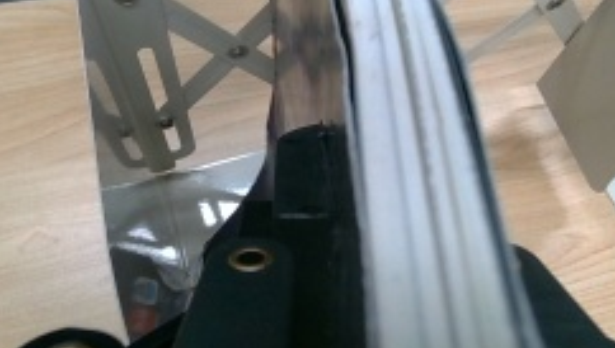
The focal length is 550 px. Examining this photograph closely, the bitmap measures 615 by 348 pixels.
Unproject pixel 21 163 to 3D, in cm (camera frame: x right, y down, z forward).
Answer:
(-16.9, -0.6, 31.9)

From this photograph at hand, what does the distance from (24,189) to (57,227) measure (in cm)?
3.2

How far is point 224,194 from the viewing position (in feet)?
1.048

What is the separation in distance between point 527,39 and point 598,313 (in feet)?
0.607

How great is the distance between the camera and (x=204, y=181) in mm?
321

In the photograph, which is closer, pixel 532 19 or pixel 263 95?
pixel 532 19

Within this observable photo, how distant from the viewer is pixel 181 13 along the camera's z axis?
0.213 m

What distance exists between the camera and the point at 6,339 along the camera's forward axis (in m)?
0.281

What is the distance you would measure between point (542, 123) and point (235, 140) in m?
0.196

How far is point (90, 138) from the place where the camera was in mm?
330

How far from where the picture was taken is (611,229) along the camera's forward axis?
0.330 meters

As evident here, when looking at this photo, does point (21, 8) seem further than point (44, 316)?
Yes

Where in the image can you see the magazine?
(397, 90)

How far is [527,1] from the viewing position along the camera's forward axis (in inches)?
15.58

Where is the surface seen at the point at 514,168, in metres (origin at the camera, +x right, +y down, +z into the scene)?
(0.126, -0.003, 0.342)

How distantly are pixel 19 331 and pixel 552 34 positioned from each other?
0.382 m

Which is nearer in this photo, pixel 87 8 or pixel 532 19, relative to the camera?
pixel 87 8

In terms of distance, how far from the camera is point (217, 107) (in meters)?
0.341
